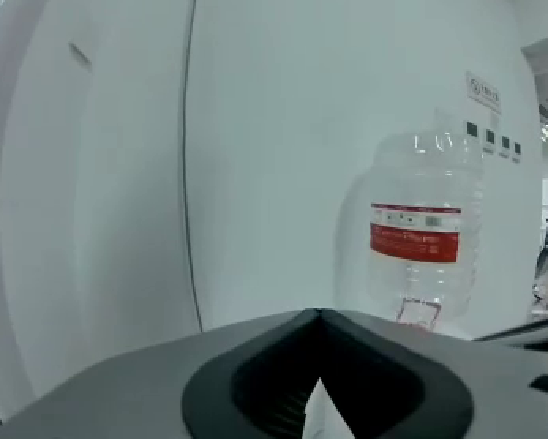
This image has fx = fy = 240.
1. Would you say the point at x=534, y=106 or the point at x=138, y=266 is farther from the camera? Reply in plain English.
For the point at x=534, y=106 versus the point at x=138, y=266, the deeper object is the point at x=534, y=106.
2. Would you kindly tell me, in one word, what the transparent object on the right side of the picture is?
Bottle
3. Between the point at x=307, y=0 and the container at pixel x=419, y=226, what's closest to the camera? Reply in plain English.
Out of the point at x=307, y=0 and the container at pixel x=419, y=226, closest to the camera is the container at pixel x=419, y=226.
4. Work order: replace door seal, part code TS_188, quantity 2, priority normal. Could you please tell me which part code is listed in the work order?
The part code is TS_188.
5. The point at x=226, y=242: less than 97 centimetres from camera?
yes
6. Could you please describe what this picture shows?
A large clear plastic bottle with a red and white label stands in front of a pale wall or panel, with part of a dark gripper visible at the bottom.
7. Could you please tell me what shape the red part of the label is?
The red part of the label is roughly rectangular.
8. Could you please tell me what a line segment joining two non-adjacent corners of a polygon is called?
It is called a diagonal.
